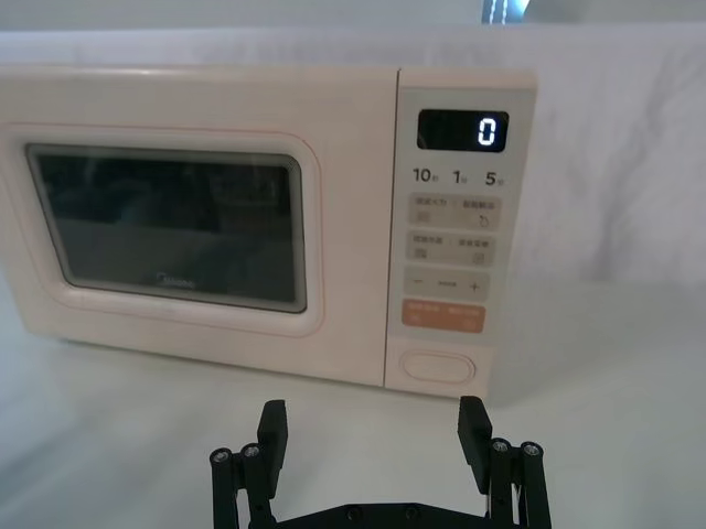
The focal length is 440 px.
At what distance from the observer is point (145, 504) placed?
273 millimetres

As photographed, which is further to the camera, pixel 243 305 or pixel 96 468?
pixel 243 305

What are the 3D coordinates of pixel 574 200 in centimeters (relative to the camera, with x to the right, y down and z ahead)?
(30.4, -9.2, 59.1)

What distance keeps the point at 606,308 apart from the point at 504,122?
342mm

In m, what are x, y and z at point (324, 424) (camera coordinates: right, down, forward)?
(-0.021, 0.121, 0.334)

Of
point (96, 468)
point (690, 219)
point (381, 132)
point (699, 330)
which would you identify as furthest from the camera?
point (690, 219)

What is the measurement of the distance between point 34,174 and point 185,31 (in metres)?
0.31

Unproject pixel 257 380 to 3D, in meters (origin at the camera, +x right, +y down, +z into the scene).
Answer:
(-0.082, 0.099, 0.377)

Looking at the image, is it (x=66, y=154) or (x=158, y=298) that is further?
(x=158, y=298)

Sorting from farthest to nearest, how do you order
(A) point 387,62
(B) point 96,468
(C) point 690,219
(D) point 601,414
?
(C) point 690,219 > (A) point 387,62 > (D) point 601,414 > (B) point 96,468

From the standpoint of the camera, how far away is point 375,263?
308mm

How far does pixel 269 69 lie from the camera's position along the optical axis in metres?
0.27

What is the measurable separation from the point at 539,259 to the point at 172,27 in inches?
24.49

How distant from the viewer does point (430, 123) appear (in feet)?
0.85

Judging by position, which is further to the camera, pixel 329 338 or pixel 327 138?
pixel 329 338

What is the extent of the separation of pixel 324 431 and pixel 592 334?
0.984 ft

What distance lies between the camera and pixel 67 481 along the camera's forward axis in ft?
0.94

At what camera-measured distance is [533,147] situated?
572mm

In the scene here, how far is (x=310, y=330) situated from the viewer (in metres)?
0.35

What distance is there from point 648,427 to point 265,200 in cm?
34.3

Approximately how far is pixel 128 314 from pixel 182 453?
13.8 centimetres

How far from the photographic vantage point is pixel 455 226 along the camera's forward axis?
0.28 m

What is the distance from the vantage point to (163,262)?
355 millimetres
